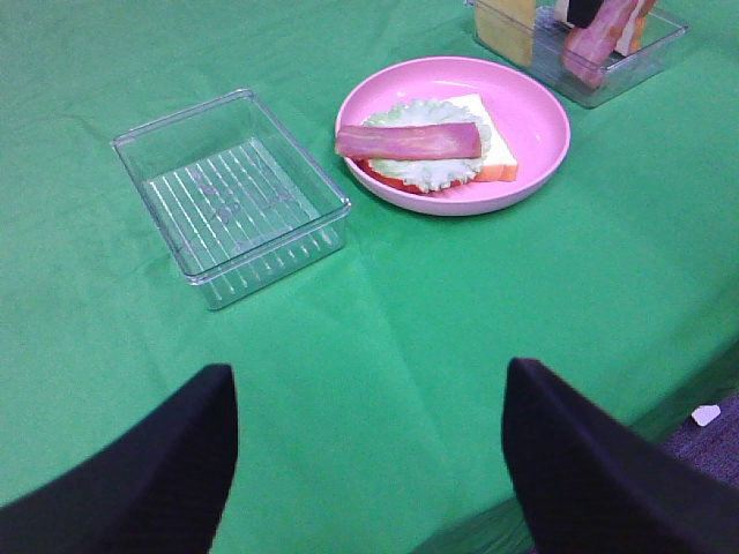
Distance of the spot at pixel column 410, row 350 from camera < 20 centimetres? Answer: no
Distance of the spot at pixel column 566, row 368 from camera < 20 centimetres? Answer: no
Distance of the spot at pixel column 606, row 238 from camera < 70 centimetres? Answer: yes
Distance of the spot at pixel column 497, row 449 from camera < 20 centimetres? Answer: no
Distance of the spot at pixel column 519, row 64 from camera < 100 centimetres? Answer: yes
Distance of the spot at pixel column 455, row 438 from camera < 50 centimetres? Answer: yes
